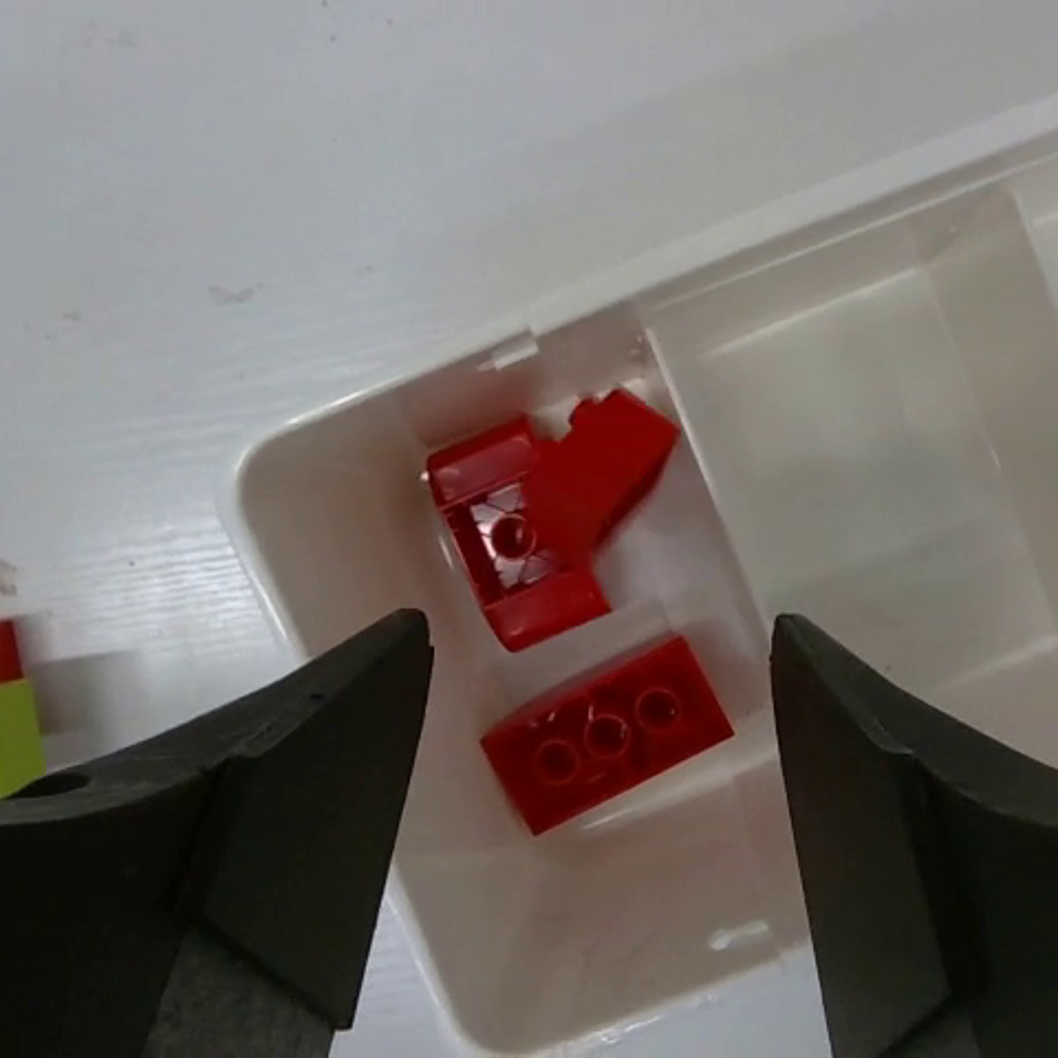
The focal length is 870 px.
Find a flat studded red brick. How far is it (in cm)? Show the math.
Position in the image: (611, 732)
Opposite edges: (500, 786), (708, 680)
Size in pixels = sqrt((708 - 500)^2 + (786 - 680)^2) = 233 px
Actual size: about 6.4 cm
Distance = focal length * actual size / size in pixels = 870 * 6.4 / 233 = 23.9 cm
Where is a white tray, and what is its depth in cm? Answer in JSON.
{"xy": [876, 419], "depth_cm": 25.5}
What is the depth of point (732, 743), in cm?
26.0
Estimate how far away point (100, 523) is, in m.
0.259
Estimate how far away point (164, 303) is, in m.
0.256
